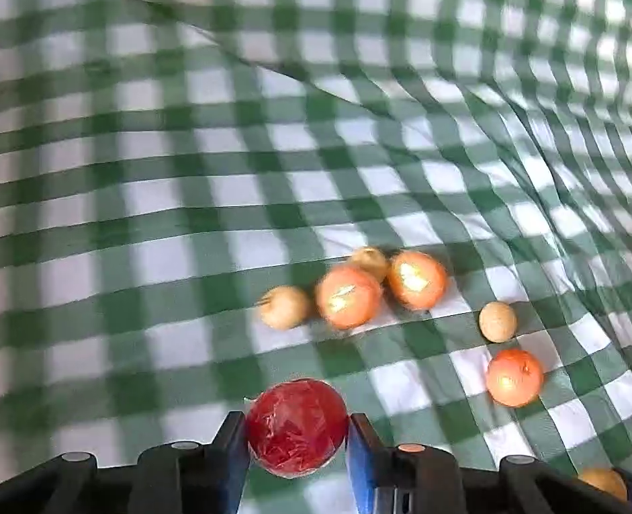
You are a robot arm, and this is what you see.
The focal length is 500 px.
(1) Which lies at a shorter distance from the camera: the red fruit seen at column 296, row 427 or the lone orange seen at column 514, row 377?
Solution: The red fruit.
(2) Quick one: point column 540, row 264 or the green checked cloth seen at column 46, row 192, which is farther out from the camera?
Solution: Point column 540, row 264.
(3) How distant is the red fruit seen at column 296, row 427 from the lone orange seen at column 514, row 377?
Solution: Approx. 20.1 cm.
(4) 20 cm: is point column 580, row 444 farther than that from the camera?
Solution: Yes.
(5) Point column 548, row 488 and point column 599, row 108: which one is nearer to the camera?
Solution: Point column 548, row 488.
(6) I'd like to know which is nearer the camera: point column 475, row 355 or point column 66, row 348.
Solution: Point column 66, row 348.
